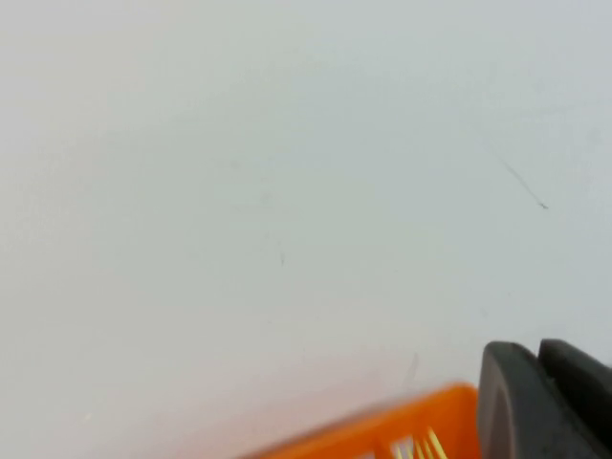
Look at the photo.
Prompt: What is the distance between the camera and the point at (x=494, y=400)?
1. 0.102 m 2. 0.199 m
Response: 1

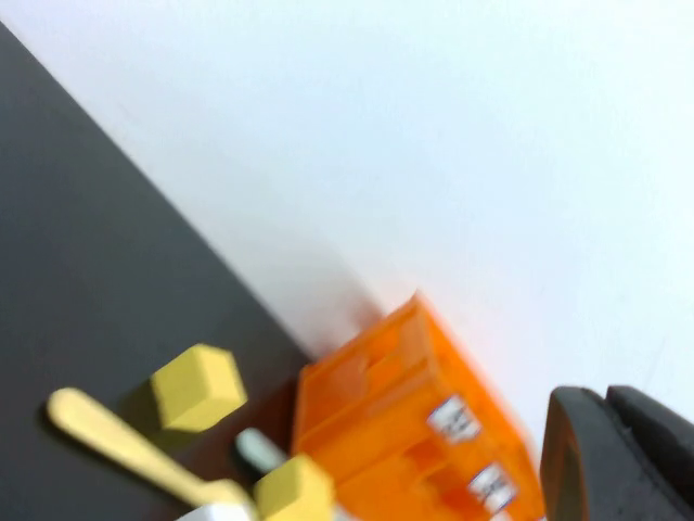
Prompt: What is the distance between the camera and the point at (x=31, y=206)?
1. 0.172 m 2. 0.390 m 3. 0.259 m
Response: 2

